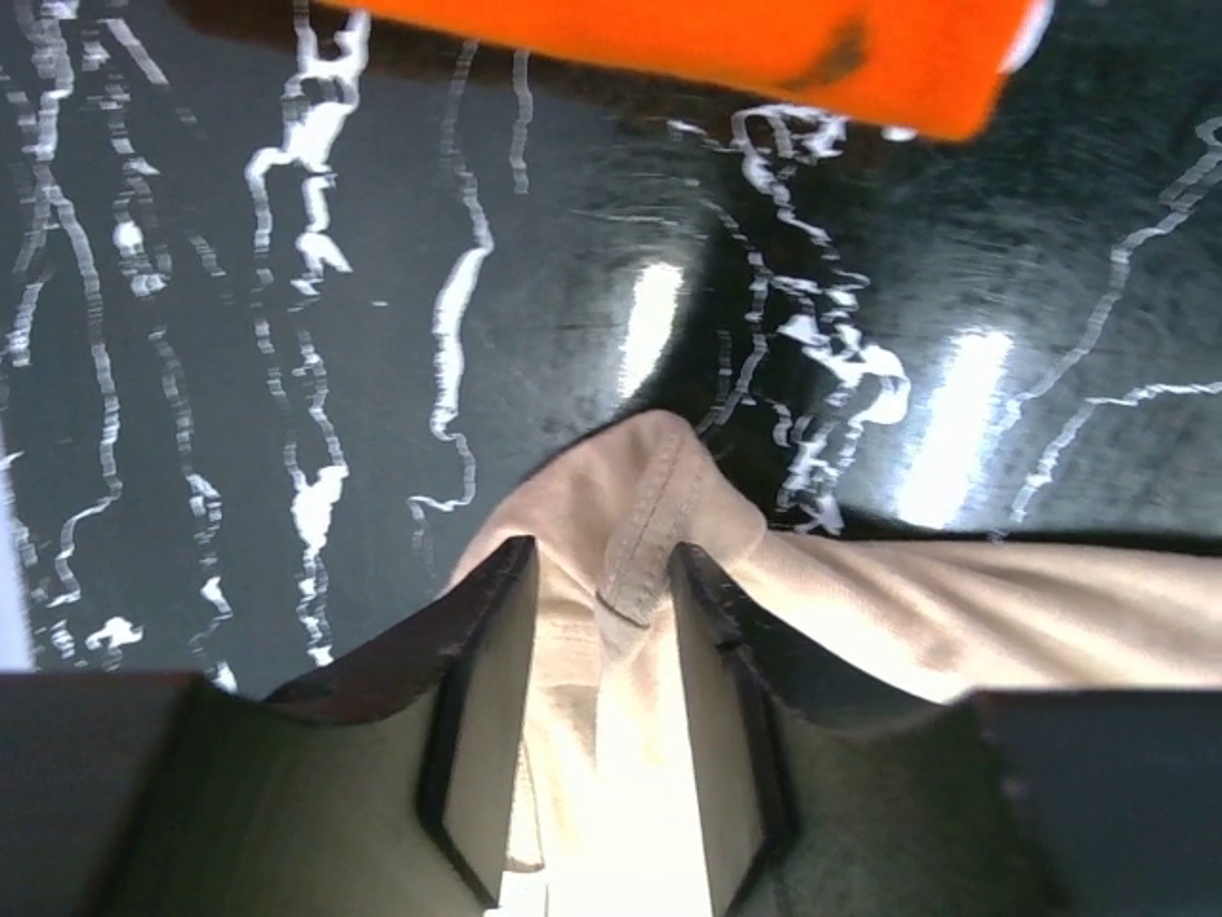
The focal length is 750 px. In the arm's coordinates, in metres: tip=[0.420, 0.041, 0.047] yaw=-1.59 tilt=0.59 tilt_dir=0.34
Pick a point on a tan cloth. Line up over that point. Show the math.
Tan cloth: pixel (944, 619)
Where the gripper would land: (620, 533)
Error right in the image ~ 0.070 m
Error up in the image ~ -0.017 m
Image right, in the arm's axes = (cos(yaw), sin(yaw)) = (cos(-1.59), sin(-1.59)) = (-0.019, -1.000)
Image up, in the arm's axes = (-sin(yaw), cos(yaw)) = (1.000, -0.019)
Move = error right * image right + error up * image up = 0.070 * (-0.019, -1.000) + (-0.017) * (1.000, -0.019) = (-0.018, -0.070) m
Target = tip + move = (0.420, 0.041) + (-0.018, -0.070) = (0.402, -0.029) m
Length of the move = sqrt((-0.018)**2 + (-0.070)**2) = 0.072 m
Lined up already (within 0.02 m)? 0.072 >= 0.02, so no
